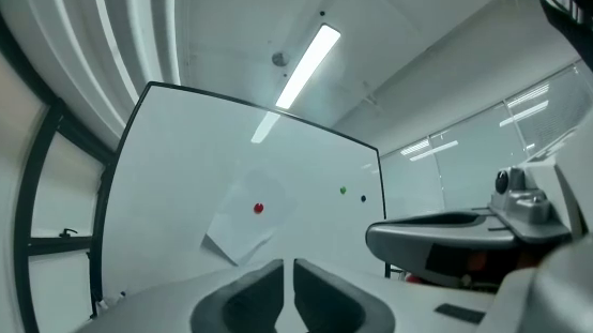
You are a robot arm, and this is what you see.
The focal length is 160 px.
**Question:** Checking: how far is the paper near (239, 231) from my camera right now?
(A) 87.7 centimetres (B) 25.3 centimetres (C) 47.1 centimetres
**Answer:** (C) 47.1 centimetres

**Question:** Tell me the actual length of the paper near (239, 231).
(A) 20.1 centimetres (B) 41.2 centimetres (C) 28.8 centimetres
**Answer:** (C) 28.8 centimetres

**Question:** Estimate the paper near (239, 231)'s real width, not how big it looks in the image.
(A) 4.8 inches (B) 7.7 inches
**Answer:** (B) 7.7 inches

